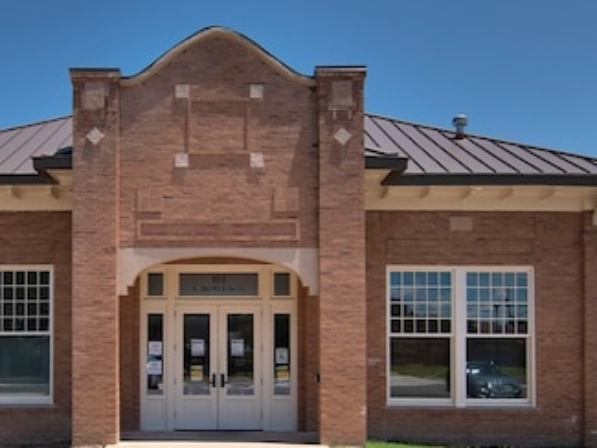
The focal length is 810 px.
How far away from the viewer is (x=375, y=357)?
15373 mm

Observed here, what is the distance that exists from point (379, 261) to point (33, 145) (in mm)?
7447

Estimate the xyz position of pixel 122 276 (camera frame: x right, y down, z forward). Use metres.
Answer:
(-3.05, 0.90, 13.72)

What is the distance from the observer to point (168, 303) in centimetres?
1548

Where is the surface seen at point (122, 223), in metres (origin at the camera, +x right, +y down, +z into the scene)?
(-3.08, -0.02, 13.86)

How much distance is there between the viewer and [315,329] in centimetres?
1533

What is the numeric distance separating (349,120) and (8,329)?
7457mm

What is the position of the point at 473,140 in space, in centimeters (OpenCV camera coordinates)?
(369, -178, 1775)

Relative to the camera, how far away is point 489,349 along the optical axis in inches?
617

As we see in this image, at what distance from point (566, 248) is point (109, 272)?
861 centimetres

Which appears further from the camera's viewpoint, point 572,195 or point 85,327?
point 572,195

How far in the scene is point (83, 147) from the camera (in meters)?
13.7

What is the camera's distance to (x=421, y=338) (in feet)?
51.0

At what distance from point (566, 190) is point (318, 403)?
20.0 ft

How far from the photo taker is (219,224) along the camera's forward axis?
552 inches

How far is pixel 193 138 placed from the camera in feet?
46.2

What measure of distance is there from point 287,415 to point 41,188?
6379mm

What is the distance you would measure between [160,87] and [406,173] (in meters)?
4.77

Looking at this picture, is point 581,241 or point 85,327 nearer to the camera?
point 85,327

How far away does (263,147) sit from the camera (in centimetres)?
1418
